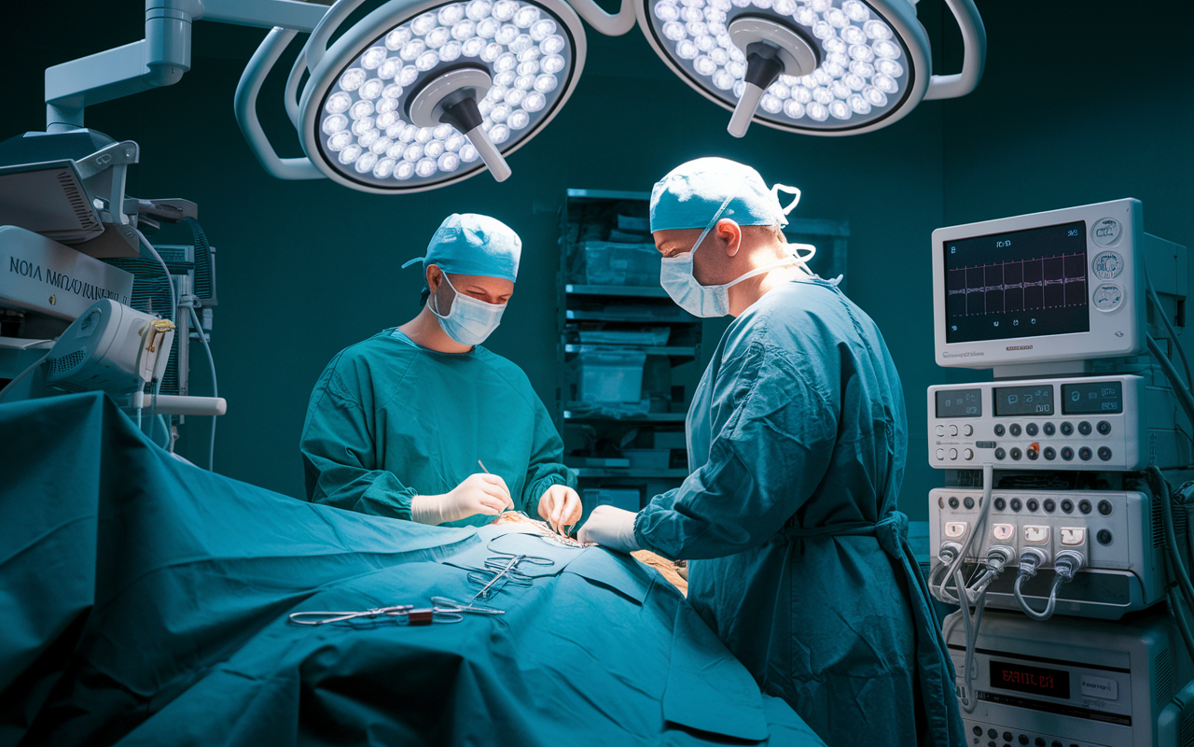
What is the depth value of the forceps located at [380, 613] in metres? Return JSON. -> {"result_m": 1.21}
closer one? point [73, 213] / point [539, 37]
Return JSON. -> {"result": "point [539, 37]"}
Range to the blue surgical cap located at [712, 191] in metres? Return JSON. -> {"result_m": 1.89}
